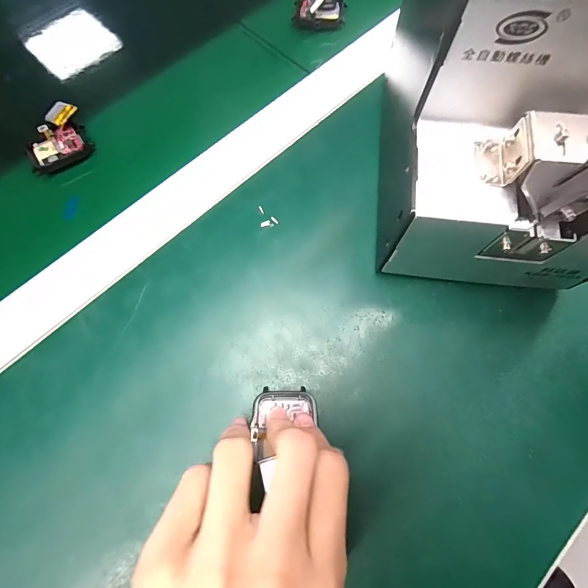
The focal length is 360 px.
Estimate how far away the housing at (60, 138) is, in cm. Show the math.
Endpoints: (27, 152), (83, 127)
Real size ≈ 4.8 cm
Apparent size = √((83 - 27)² + (152 - 127)²) = 61 px
Distance from the camera = focal length · real size / apparent size = 360 · 4.8 / 61 = 28.3 cm
